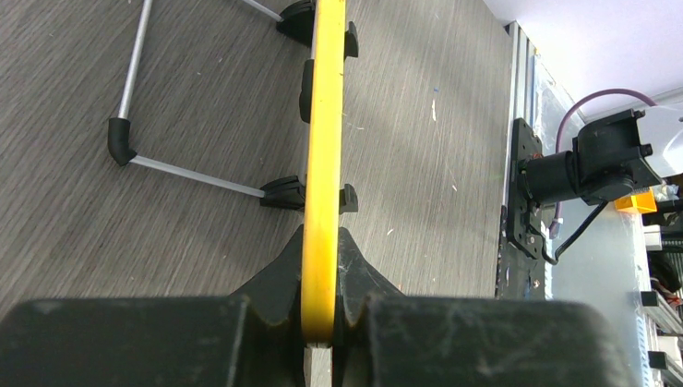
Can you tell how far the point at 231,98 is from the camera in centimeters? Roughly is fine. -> Roughly 27 cm from the viewpoint.
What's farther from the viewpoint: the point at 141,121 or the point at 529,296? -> It's the point at 529,296.
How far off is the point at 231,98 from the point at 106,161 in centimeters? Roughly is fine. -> It comes to 9 cm.
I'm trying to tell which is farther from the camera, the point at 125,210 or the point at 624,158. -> The point at 624,158 is the more distant one.
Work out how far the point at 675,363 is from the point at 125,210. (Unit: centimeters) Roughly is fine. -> Approximately 97 cm.
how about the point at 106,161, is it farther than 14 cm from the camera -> yep
